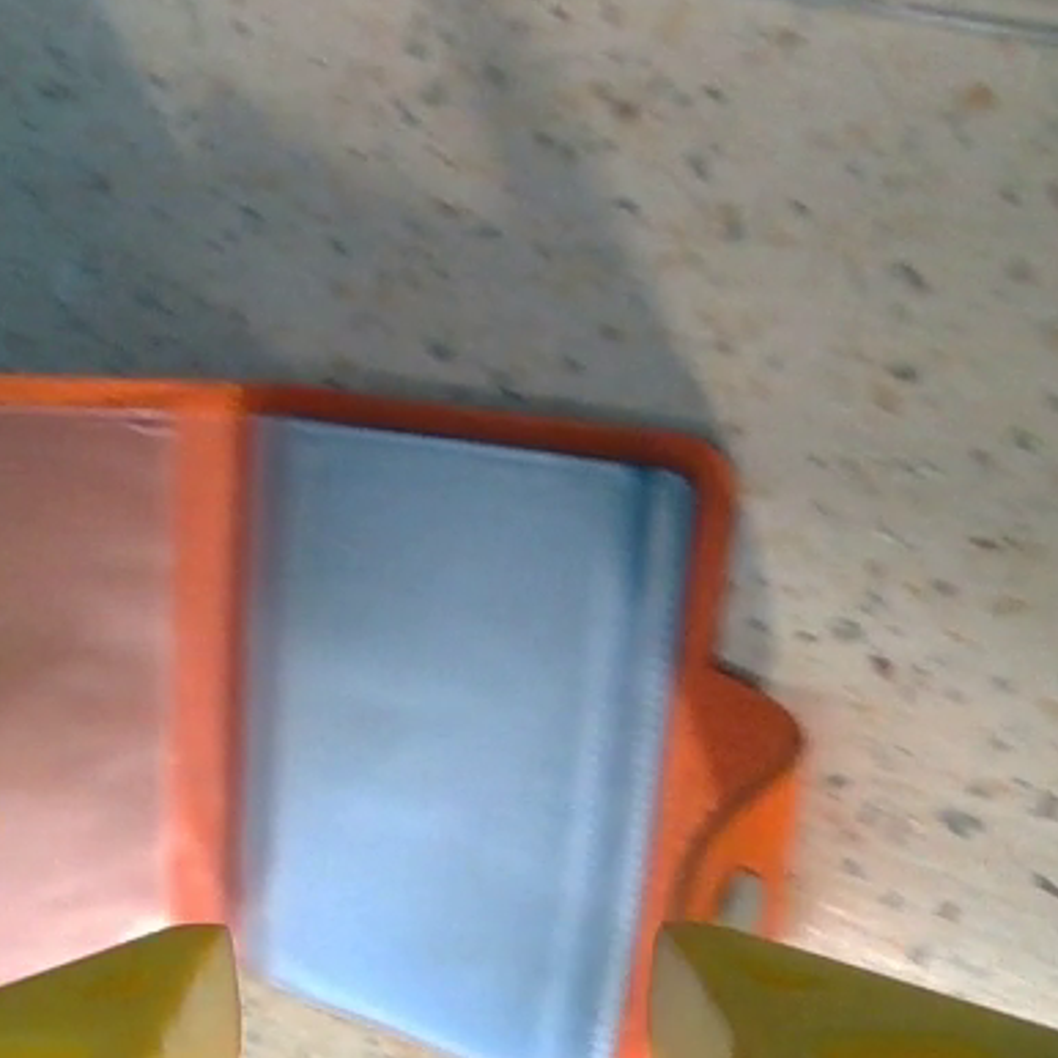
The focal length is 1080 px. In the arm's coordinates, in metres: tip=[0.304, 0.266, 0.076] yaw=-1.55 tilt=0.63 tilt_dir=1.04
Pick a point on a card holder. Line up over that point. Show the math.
Card holder: at (423, 711)
Where the gripper would land: (680, 780)
Offset right in the image: about -0.038 m
Offset up in the image: about 0.006 m
Image right, in the arm's axes = (cos(yaw), sin(yaw)) = (cos(-1.55), sin(-1.55)) = (0.021, -1.000)
Image up, in the arm's axes = (-sin(yaw), cos(yaw)) = (1.000, 0.021)
Move = offset right * image right + offset up * image up = -0.038 * (0.021, -1.000) + 0.006 * (1.000, 0.021) = (0.005, 0.038) m
New position = tip + move = (0.304, 0.266) + (0.005, 0.038) = (0.309, 0.304) m
Length of the move = sqrt(0.005^2 + 0.038^2) = 0.038 m
Lined up before moving (within 0.02 m)? 0.038 >= 0.02, so no
